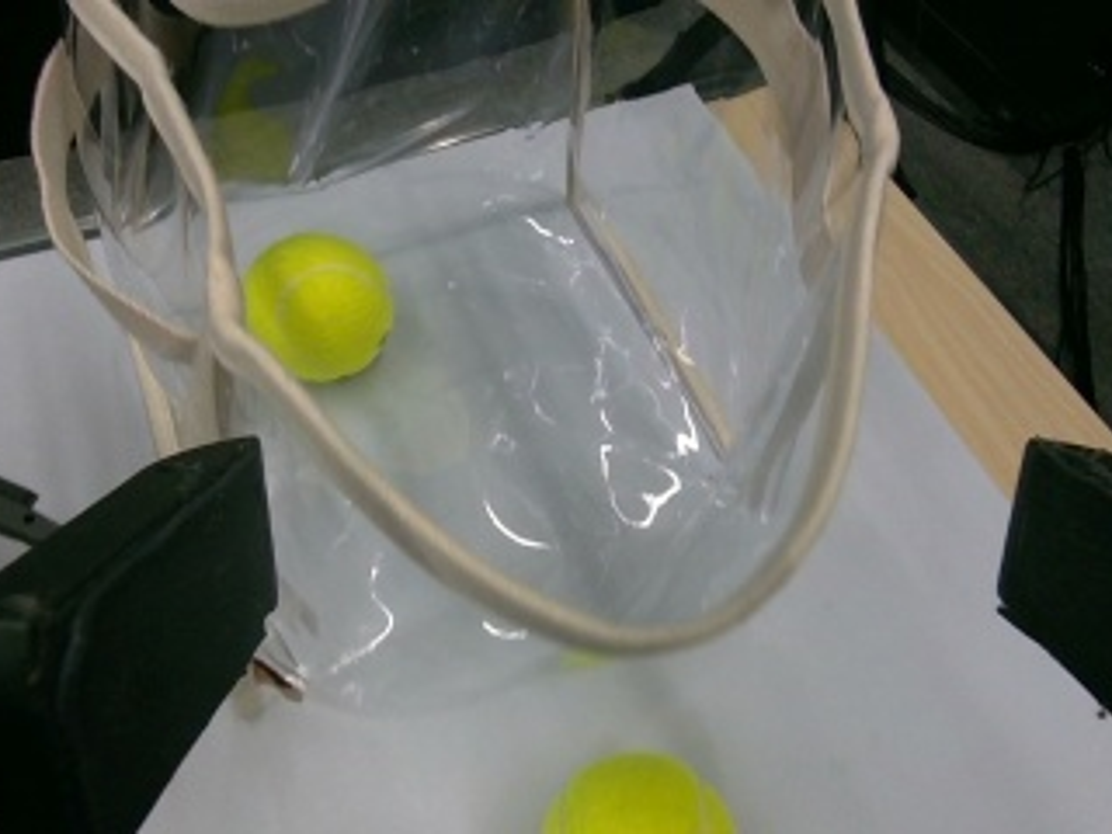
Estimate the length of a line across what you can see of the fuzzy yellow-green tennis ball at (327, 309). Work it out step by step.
Real size: about 6.3 cm
Edge pixels: (270, 252), (373, 355)
Apparent size = sqrt((373 - 270)^2 + (355 - 252)^2) = 146 px
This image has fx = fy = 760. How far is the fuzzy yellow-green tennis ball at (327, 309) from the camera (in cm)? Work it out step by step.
Depth = focal length * real size / apparent size = 760 * 6.3 / 146 = 32.8 cm
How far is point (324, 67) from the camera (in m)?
0.273
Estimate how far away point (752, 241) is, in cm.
43.1
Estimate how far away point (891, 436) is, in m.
0.373
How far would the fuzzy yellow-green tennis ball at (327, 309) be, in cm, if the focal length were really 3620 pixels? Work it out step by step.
Depth = focal length * real size / apparent size = 3620 * 6.3 / 146 = 156.2 cm
